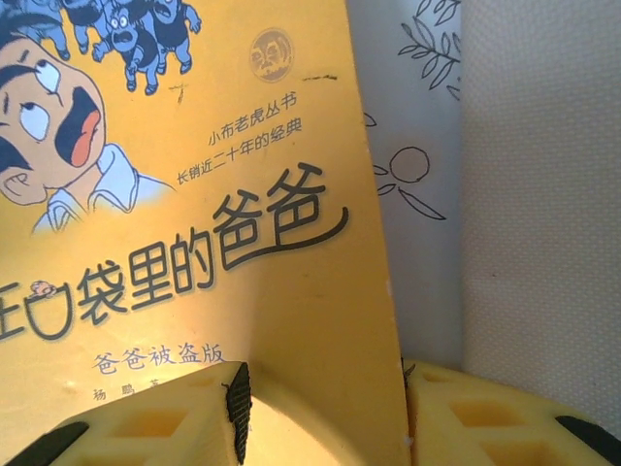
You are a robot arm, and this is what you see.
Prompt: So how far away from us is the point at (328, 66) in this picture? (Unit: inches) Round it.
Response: around 3 in

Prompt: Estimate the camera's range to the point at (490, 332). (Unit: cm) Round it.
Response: around 8 cm

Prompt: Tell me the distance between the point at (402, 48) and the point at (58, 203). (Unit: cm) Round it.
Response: around 10 cm

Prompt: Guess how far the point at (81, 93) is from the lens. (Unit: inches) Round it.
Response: around 4 in

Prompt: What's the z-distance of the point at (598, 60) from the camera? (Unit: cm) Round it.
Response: around 7 cm

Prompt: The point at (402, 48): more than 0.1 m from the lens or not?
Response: nope

